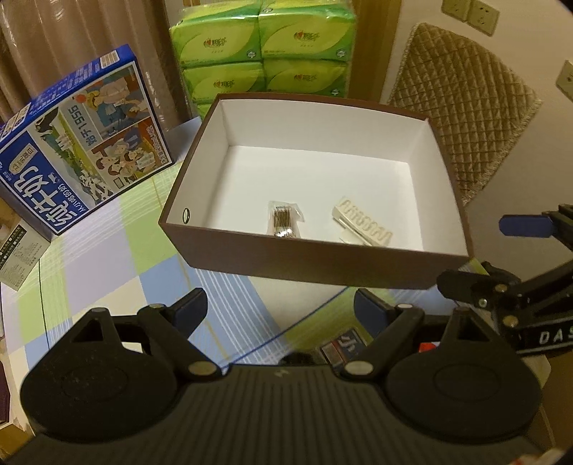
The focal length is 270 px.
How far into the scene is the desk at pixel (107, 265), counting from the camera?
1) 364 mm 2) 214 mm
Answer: 1
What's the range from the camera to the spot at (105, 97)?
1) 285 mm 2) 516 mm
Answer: 1
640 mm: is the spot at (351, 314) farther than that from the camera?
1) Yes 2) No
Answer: 2
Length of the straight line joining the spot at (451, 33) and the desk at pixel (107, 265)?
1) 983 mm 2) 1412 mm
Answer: 1
